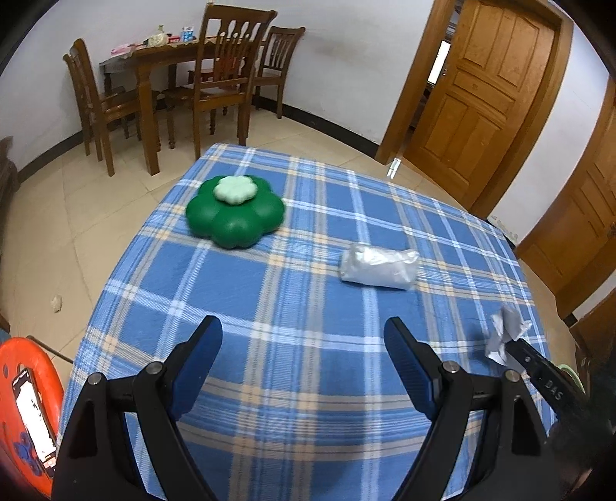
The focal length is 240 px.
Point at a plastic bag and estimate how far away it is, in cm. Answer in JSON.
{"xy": [366, 265], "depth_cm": 18.6}
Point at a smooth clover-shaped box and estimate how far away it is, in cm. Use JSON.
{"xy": [238, 225], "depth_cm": 19.1}
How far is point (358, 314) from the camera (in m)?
0.187
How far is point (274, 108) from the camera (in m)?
1.945
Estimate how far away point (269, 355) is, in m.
0.152
